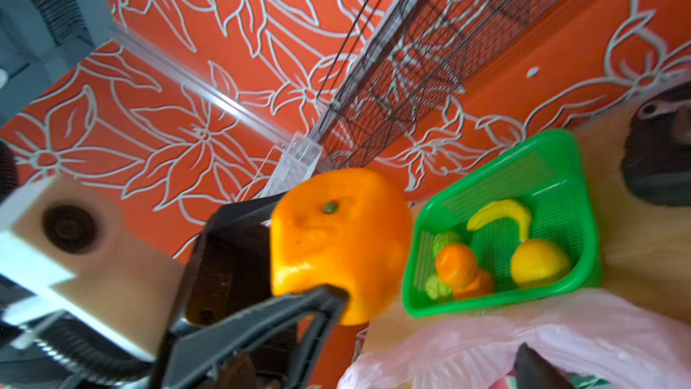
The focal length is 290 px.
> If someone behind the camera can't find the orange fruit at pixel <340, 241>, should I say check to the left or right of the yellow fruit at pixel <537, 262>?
left
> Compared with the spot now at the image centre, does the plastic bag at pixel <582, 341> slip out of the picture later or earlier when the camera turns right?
later
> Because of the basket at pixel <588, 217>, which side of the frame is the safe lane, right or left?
left
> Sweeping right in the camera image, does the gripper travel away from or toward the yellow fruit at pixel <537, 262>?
toward
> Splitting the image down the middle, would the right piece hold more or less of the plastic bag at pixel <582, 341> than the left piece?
more
